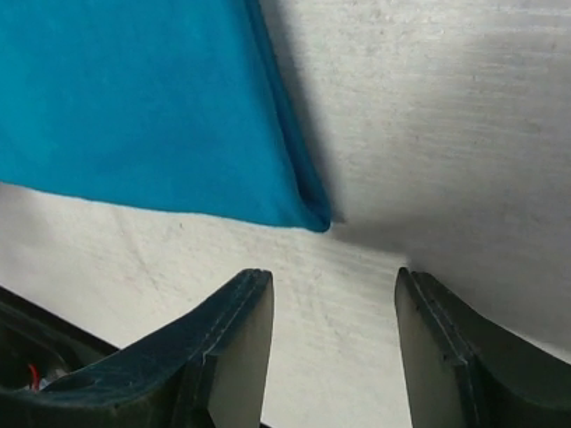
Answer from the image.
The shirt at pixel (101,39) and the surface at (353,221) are nine centimetres apart.
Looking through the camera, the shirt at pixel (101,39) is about sixteen centimetres away.
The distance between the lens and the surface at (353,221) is fifteen centimetres.
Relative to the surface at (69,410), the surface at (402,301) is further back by ten centimetres.
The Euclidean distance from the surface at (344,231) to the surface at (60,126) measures twelve centimetres.
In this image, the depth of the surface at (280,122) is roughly fourteen centimetres.
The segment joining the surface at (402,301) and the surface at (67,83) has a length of thirteen centimetres.
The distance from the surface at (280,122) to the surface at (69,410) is eleven centimetres.
